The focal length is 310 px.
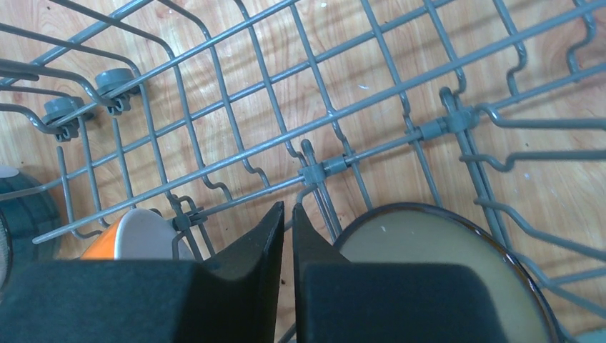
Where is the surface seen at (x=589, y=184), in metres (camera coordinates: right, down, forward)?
(0.190, 0.009, 0.199)

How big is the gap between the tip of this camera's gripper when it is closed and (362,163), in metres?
0.094

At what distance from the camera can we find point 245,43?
0.751ft

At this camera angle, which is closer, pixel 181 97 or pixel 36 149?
pixel 181 97

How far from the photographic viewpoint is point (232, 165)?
0.243 m

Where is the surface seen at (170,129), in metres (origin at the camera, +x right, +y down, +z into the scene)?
(-0.094, -0.029, 0.222)

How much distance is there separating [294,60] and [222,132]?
78 mm

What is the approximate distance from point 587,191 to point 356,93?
0.541 ft

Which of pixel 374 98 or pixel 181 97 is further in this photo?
pixel 181 97

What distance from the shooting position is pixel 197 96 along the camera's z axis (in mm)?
241

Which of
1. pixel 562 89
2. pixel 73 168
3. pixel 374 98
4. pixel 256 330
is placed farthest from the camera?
pixel 73 168

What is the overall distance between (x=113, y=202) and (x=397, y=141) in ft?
0.798

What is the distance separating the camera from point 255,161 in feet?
0.783

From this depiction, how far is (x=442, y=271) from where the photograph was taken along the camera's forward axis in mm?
34

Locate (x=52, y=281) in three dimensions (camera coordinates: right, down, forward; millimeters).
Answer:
(-27, 12, 33)

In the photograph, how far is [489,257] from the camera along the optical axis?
0.136 metres

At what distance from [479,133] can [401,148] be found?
0.052 meters

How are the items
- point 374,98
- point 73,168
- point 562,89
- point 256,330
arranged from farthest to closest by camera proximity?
point 73,168
point 562,89
point 374,98
point 256,330

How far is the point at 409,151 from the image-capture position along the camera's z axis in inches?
8.52

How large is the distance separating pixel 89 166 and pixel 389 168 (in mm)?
218

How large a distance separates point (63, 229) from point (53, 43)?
108mm

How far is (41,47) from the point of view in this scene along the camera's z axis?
0.263 meters

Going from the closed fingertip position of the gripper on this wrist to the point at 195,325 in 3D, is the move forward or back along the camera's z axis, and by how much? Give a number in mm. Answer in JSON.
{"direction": "back", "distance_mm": 115}

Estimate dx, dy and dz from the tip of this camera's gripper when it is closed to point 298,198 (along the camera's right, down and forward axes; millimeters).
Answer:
(5, 0, 62)

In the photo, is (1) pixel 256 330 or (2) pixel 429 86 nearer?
(1) pixel 256 330

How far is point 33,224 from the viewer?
23.6 centimetres

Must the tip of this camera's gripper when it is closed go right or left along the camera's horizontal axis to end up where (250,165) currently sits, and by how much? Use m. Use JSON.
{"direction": "left", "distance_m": 0.030}
